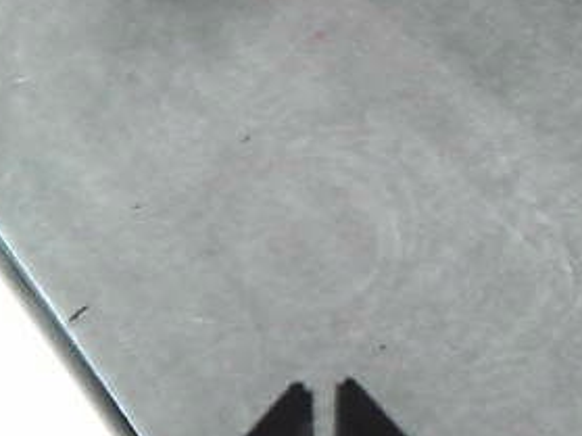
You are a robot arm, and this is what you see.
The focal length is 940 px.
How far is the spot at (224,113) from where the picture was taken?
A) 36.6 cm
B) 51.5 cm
A)

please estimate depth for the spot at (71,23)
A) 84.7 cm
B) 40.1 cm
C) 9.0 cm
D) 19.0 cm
B)

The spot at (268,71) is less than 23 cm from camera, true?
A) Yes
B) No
B)

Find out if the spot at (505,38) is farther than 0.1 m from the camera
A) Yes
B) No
A)

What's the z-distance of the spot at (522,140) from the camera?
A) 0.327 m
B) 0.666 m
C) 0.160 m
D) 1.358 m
A)

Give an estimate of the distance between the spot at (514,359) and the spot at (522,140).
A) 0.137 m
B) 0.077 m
B)

